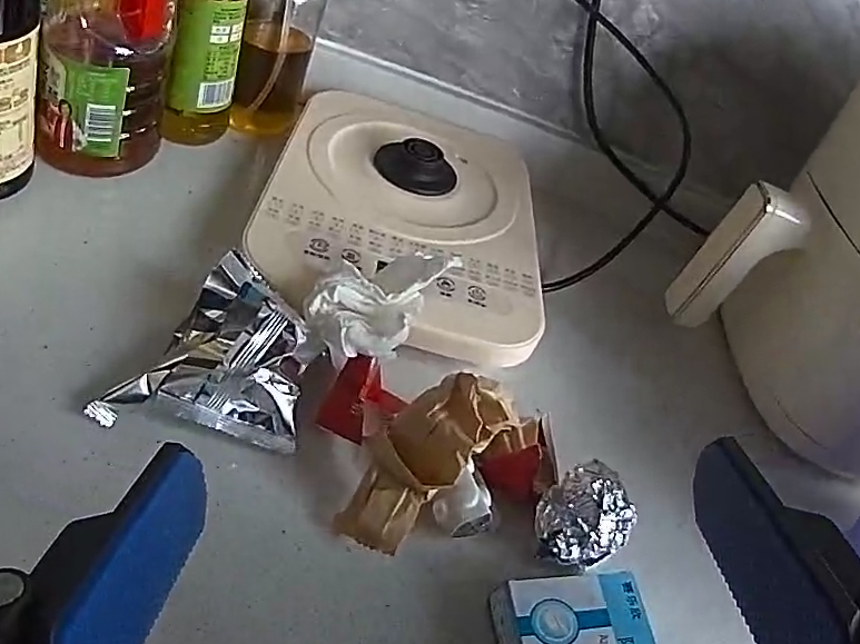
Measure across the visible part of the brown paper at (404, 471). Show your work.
Actual span ≈ 8.6 cm
Edge pixels: (345, 534), (492, 380)
Apparent span = sqrt((492 - 345)^2 + (534 - 380)^2) = 213 px
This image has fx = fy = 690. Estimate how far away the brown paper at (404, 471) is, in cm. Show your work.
Distance = focal length * actual span / apparent span = 690 * 8.6 / 213 = 27.9 cm
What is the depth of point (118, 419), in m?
0.264
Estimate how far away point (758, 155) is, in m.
0.513
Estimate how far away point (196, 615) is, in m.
0.215
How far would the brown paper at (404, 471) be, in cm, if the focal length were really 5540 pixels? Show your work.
Distance = focal length * actual span / apparent span = 5540 * 8.6 / 213 = 223.7 cm
